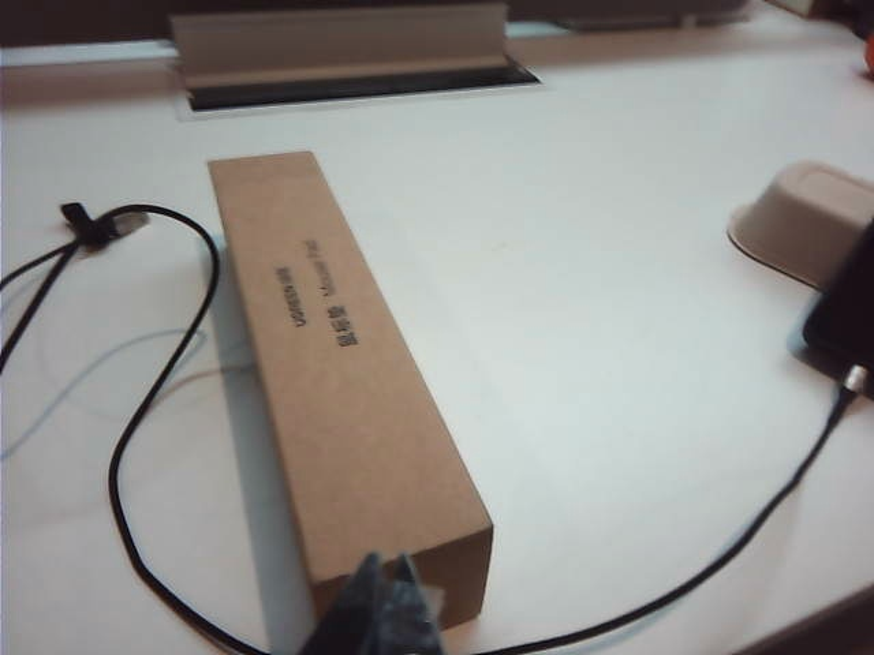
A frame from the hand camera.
hand lateral shift for the long tan cardboard box located at (377,478) (m) ... left: 0.018
forward reach from the gripper tips to the phone located at (839,328) (m) ... 0.278
lateral move to align with the phone located at (839,328) (m) ... right: 0.250
viewer distance to the long tan cardboard box located at (377,478) (m) ... 0.230
